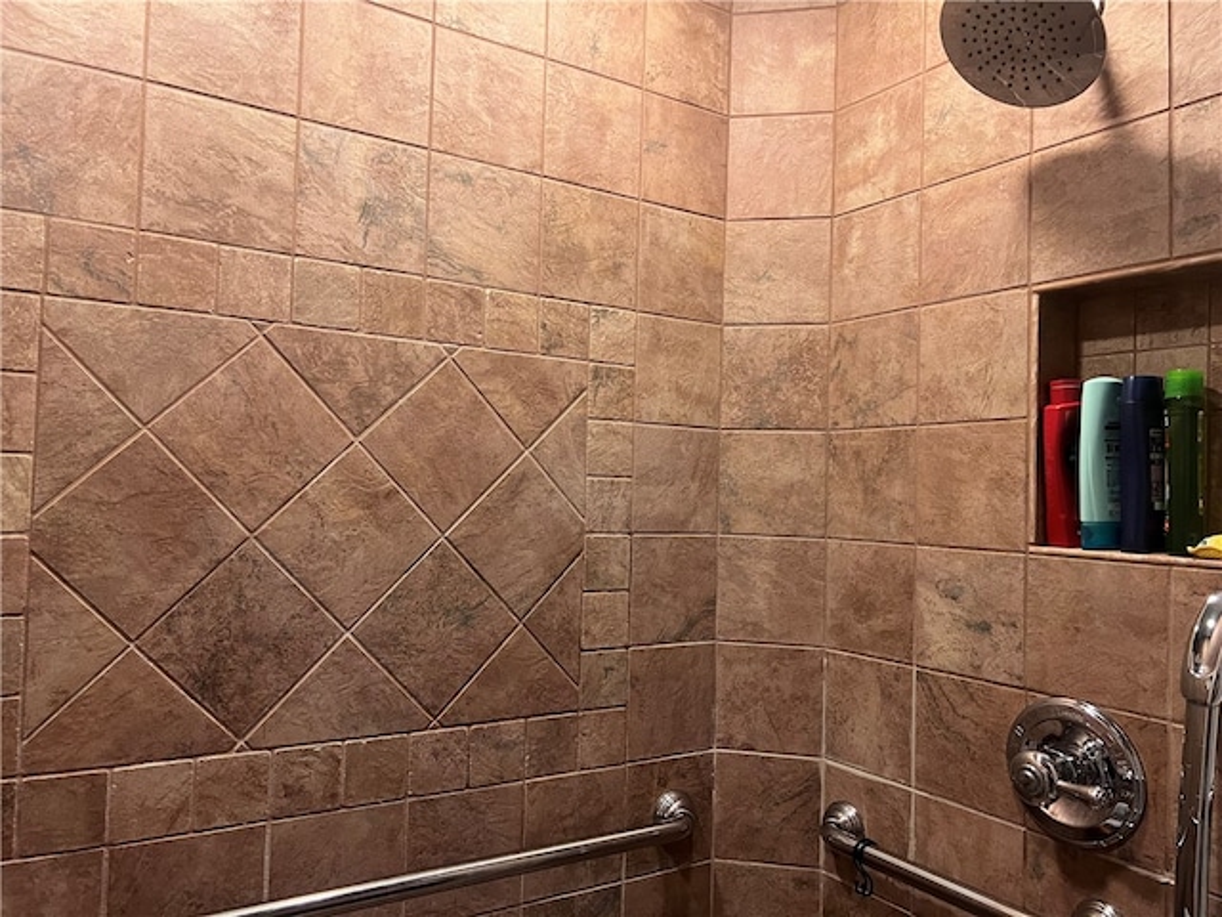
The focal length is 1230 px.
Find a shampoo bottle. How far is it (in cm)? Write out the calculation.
Location: (1184, 459)
Endpoints: (1184, 553), (1186, 369)
Apparent size = √((1186 − 1184)² + (553 − 369)²) = 184 px
Actual size ≈ 22.5 cm
Depth = focal length × actual size / apparent size = 1230 × 22.5 / 184 = 150.4 cm
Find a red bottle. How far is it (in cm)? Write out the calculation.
Location: (1062, 463)
Endpoints: (1060, 547), (1062, 379)
Apparent size = √((1062 − 1060)² + (547 − 379)²) = 168 px
Actual size ≈ 22.1 cm
Depth = focal length × actual size / apparent size = 1230 × 22.1 / 168 = 161.8 cm
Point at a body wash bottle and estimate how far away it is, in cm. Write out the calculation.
Location: (1100, 463)
Endpoints: (1098, 549), (1100, 377)
Apparent size = √((1100 − 1098)² + (549 − 377)²) = 172 px
Actual size ≈ 21.9 cm
Depth = focal length × actual size / apparent size = 1230 × 21.9 / 172 = 156.6 cm
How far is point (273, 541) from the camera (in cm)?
158.7
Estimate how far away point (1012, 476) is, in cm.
166.3
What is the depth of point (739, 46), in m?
1.99
